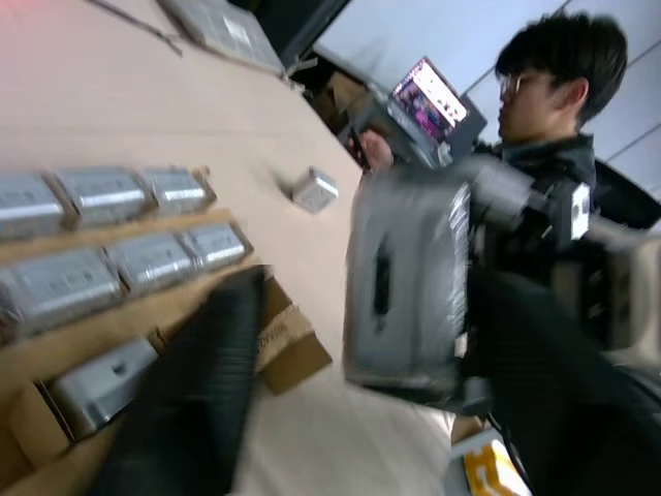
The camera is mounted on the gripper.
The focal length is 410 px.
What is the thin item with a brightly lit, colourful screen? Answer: A laptop computer
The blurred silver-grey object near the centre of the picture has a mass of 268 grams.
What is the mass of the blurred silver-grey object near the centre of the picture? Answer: The object has a mass of 268 grams.
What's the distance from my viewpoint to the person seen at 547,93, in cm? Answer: 89
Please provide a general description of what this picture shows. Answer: A gripper's dark fingers frame a blurry silver-grey object above a pale tabletop, with rows of metallic boxes in cardboard on the left and a person with dark hair near a laptop in the background.
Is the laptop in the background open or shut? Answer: The laptop is open.
